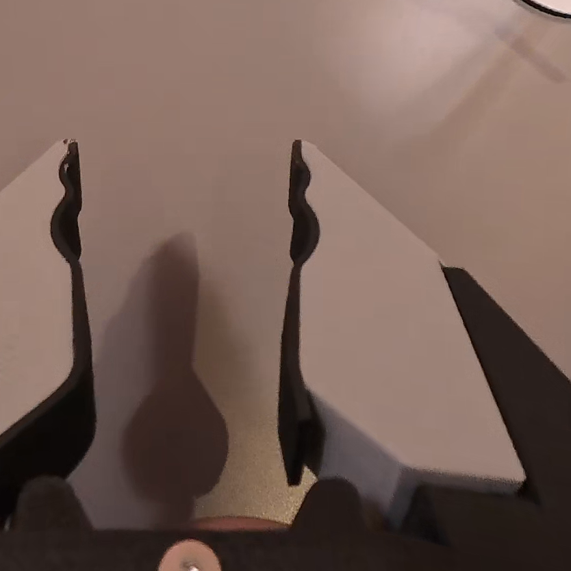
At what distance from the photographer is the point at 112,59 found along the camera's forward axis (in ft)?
0.706

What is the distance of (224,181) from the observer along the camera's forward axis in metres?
0.207

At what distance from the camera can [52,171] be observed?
107mm

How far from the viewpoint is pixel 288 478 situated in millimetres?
167

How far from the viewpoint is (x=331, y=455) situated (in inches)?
3.00

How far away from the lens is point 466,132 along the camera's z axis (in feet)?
0.843

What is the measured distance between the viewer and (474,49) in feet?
0.935

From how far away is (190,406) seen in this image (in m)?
0.171

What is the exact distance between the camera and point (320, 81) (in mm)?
245

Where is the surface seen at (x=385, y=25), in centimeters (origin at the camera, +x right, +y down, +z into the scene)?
(4.9, -13.3, 27.5)
